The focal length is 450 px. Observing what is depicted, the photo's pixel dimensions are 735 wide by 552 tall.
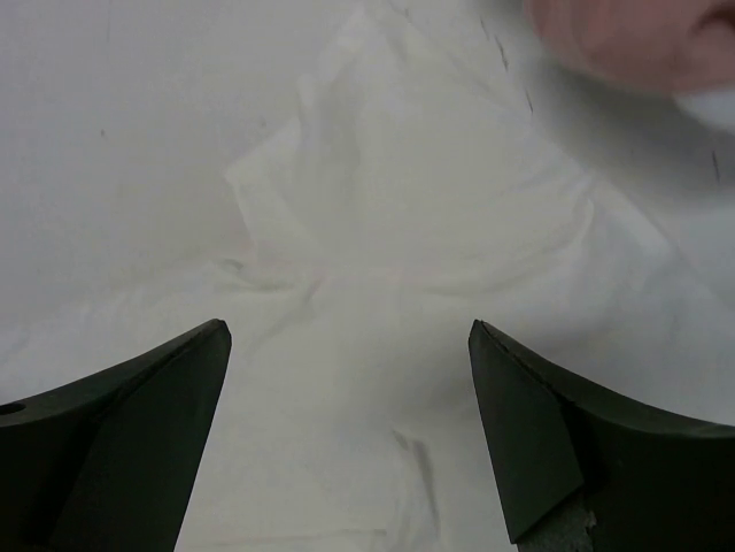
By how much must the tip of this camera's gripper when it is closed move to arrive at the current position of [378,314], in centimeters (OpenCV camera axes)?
(1.3, 0.4, 15.1)

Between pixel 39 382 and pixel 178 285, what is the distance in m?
0.182

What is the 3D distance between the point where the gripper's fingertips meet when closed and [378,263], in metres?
0.152

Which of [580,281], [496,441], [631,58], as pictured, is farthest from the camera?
[580,281]

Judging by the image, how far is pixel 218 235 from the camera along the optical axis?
0.337 m

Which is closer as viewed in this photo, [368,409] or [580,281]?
[580,281]

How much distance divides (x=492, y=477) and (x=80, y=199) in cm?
38.7

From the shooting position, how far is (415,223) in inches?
11.40

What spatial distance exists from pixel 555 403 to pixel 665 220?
0.702 feet

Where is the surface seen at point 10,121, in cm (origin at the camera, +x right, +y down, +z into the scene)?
(-31.8, -14.4, 39.6)

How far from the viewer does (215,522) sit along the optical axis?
1.153ft

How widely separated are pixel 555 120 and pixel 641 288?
4.25 inches

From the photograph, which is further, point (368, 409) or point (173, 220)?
point (173, 220)

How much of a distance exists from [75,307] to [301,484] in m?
0.247

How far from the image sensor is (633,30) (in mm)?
155

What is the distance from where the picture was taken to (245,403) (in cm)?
33.6

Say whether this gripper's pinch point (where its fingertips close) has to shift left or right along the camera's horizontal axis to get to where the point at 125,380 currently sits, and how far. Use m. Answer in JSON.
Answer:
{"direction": "left", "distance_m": 0.044}

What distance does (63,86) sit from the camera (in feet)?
1.230

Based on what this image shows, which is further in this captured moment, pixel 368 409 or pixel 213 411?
pixel 368 409

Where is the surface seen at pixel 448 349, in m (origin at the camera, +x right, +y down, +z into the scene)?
(0.051, 0.042, 0.286)

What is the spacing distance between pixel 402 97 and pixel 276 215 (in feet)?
0.386

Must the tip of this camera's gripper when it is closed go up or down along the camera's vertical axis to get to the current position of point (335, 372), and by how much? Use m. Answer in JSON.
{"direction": "down", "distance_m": 0.045}

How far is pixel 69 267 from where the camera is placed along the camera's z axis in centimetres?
38.5

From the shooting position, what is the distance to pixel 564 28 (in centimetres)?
17.9

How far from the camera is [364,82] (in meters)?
0.296

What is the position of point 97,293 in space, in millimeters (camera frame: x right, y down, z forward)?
(-229, 9, 377)

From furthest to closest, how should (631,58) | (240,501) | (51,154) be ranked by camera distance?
(51,154) → (240,501) → (631,58)
